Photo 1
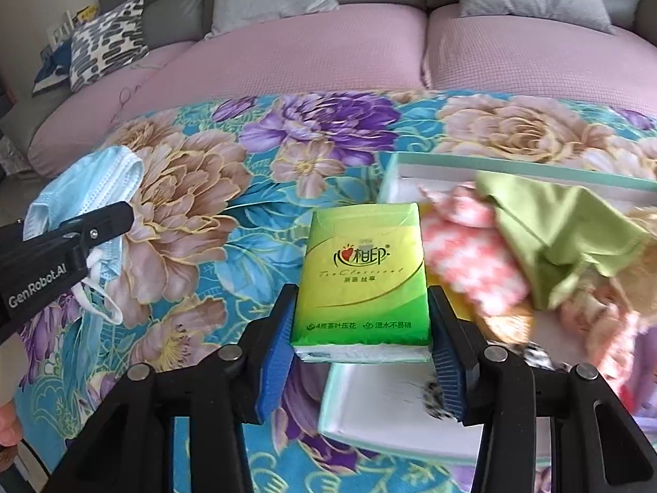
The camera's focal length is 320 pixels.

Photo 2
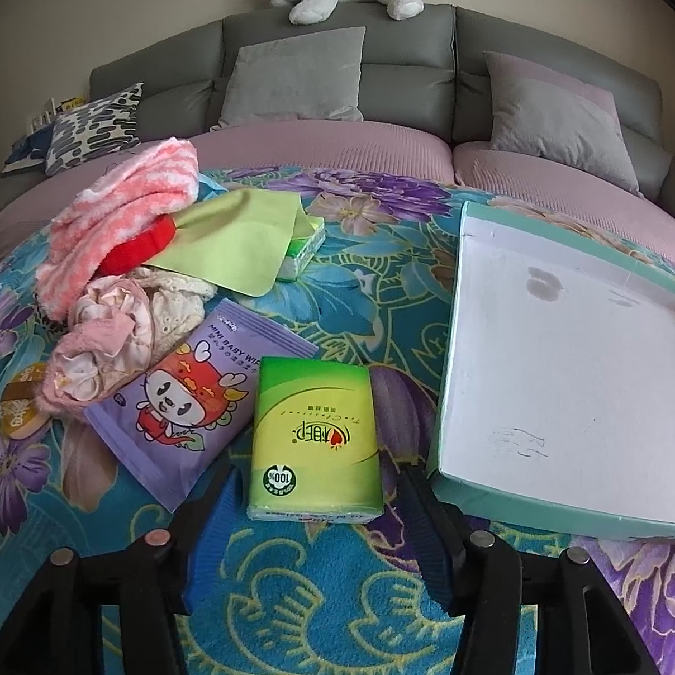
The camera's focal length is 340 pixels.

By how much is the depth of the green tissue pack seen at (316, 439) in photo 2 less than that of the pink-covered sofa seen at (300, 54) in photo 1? 431 millimeters
